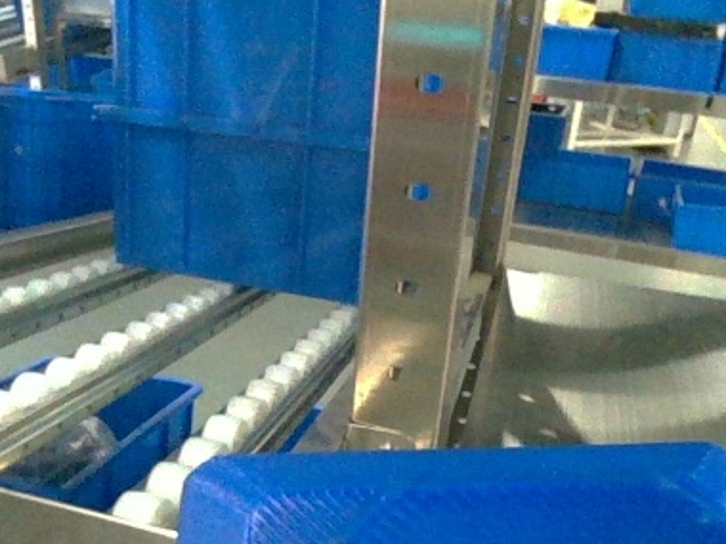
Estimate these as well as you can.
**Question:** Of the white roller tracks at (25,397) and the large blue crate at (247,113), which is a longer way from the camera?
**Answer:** the large blue crate

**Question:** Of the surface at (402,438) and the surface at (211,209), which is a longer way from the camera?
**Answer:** the surface at (211,209)

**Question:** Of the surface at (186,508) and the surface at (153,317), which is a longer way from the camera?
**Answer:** the surface at (153,317)

